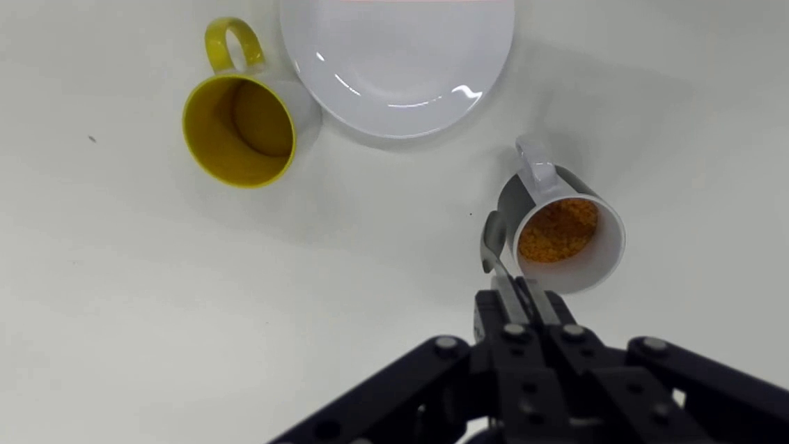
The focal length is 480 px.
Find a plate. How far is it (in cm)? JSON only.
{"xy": [399, 60], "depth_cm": 41.1}
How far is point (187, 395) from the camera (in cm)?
57.1
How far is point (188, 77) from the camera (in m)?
0.42
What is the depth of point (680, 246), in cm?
48.7
